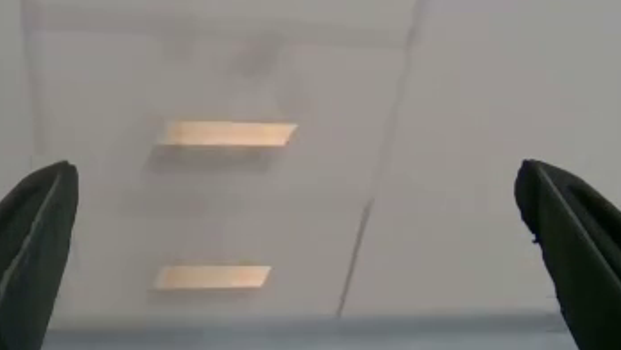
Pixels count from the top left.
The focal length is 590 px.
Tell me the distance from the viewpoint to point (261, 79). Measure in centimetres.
62.3 centimetres

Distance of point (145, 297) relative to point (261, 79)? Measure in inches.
13.4 inches

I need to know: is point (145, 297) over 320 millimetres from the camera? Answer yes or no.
Yes

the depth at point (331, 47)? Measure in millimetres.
622 millimetres

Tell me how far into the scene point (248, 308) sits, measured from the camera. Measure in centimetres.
80.7 centimetres

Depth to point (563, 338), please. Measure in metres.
1.041 metres

